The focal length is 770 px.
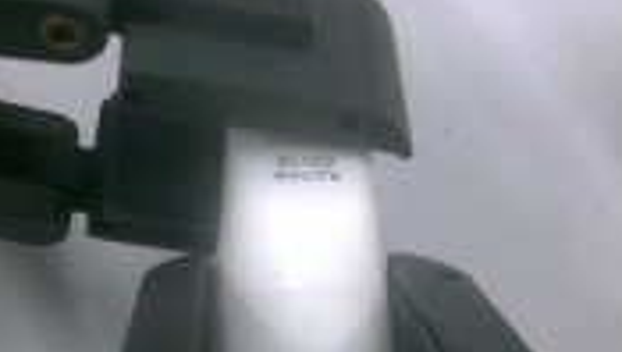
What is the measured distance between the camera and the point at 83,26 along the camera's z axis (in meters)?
0.088

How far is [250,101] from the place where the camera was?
0.086m

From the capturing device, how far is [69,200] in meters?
0.127

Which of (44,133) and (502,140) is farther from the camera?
(502,140)

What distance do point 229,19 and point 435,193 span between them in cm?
9.0

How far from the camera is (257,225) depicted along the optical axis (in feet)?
0.305

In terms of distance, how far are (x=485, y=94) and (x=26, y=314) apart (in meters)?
0.114

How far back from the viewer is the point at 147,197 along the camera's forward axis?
120 mm

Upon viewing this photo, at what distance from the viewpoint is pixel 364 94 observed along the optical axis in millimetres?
93

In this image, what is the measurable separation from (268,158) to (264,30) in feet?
0.051

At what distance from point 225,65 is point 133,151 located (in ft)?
0.122

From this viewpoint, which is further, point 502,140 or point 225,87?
point 502,140

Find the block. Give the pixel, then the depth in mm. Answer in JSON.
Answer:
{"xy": [300, 325], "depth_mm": 88}

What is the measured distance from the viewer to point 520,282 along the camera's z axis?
162 mm

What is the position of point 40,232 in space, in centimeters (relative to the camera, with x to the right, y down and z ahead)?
(-4.5, 0.9, 12.4)

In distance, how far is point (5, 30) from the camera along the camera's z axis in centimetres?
8.7

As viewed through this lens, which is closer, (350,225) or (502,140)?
(350,225)

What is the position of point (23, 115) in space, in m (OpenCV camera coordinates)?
(-0.049, -0.010, 0.129)
